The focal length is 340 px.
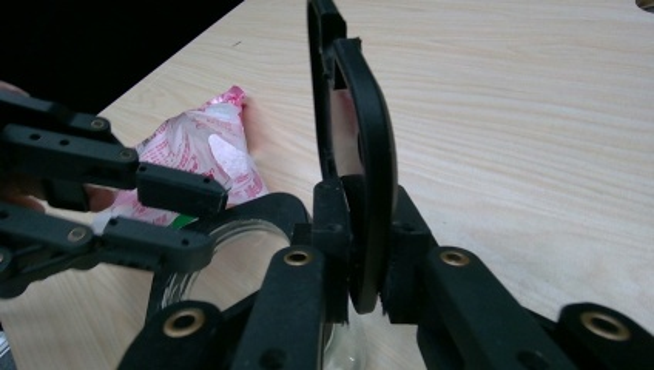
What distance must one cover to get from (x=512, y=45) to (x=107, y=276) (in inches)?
15.65

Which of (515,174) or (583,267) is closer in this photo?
(583,267)

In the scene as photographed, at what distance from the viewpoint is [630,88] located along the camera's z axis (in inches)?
9.13

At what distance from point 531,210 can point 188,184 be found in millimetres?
192

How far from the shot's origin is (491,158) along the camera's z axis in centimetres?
23.0

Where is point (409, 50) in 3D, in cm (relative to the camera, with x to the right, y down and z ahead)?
(8.4, -13.6, 33.9)

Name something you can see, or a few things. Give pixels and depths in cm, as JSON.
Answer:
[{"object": "packet", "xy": [204, 151], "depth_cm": 22.2}, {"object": "upright lid", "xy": [370, 147], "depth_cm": 6.1}]

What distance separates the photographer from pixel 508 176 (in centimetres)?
21.7

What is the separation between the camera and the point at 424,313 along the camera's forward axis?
0.242 ft

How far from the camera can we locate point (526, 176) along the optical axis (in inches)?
8.40

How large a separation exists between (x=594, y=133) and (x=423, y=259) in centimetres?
21.9

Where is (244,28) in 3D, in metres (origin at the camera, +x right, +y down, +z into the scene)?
(-0.122, -0.233, 0.497)

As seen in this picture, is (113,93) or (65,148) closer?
(65,148)

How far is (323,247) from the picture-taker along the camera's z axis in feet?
0.246

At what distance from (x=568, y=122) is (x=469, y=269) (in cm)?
22.2

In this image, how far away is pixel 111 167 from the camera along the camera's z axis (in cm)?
14.8

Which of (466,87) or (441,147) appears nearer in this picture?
(441,147)

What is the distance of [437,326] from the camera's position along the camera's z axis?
0.225 ft
